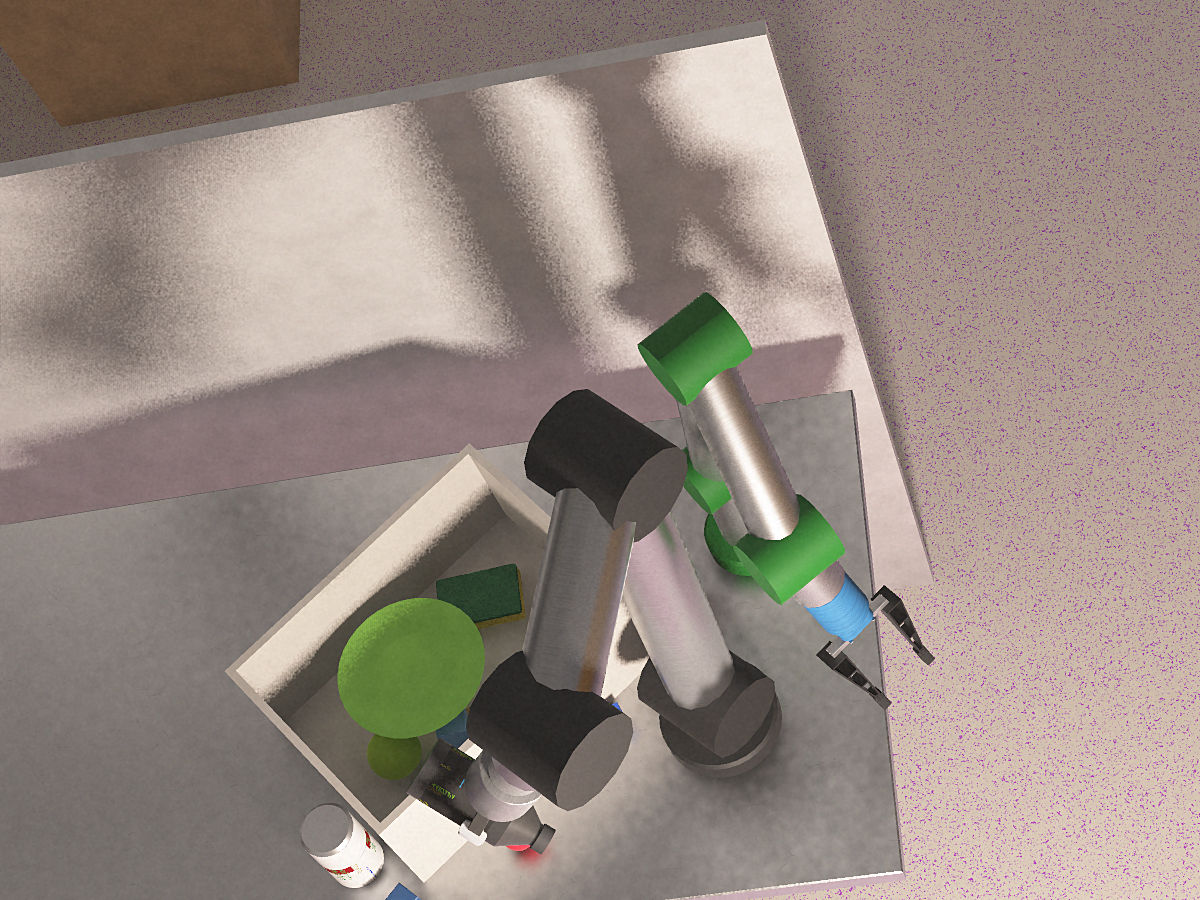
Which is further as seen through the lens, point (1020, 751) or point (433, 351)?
point (1020, 751)

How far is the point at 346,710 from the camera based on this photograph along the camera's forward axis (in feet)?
9.985

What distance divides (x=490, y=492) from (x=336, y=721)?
0.341m

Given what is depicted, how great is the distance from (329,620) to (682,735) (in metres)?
0.456

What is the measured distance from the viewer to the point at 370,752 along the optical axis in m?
3.050

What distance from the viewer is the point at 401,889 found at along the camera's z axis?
298.8 cm

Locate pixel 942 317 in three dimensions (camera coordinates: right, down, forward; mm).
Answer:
(559, -216, 4159)

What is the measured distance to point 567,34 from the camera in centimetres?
462.2

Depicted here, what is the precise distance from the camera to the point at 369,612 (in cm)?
314.4

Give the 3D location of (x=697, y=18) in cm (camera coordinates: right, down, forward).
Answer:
(17.5, -77.4, 456.7)

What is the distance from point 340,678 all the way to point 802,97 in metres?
1.758

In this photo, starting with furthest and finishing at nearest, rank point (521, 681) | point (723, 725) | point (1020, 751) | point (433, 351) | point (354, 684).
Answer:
1. point (1020, 751)
2. point (433, 351)
3. point (354, 684)
4. point (723, 725)
5. point (521, 681)

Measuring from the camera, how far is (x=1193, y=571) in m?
3.848

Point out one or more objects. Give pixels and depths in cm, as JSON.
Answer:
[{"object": "plate", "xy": [411, 668], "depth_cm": 306.9}, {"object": "can", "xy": [341, 845], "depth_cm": 293.5}]

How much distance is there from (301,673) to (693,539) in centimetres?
50.9

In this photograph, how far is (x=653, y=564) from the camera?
8.477 ft

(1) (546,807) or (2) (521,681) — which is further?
(1) (546,807)

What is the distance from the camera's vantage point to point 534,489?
3.235m
